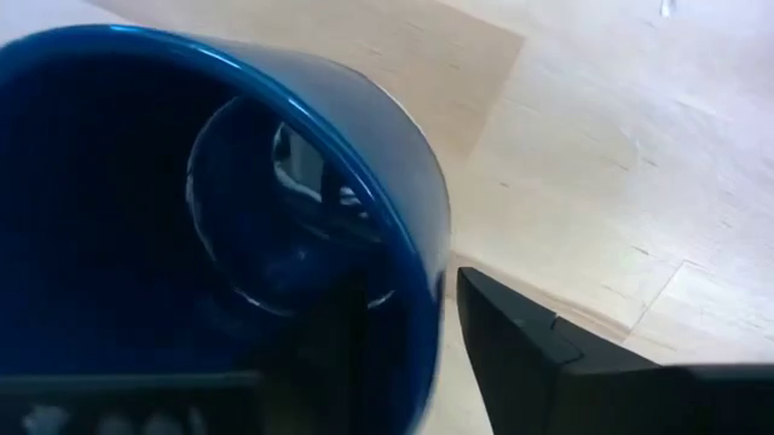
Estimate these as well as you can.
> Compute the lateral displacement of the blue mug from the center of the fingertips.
8.6 centimetres to the left
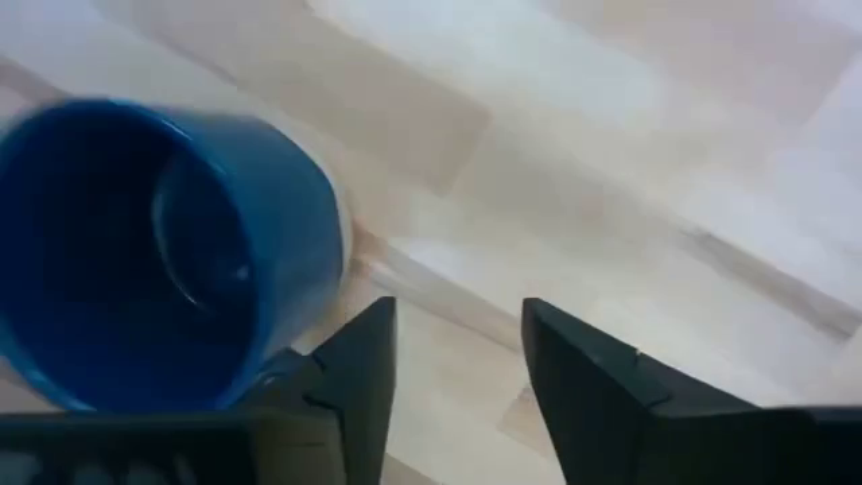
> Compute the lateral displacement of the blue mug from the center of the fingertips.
13.7 centimetres to the left
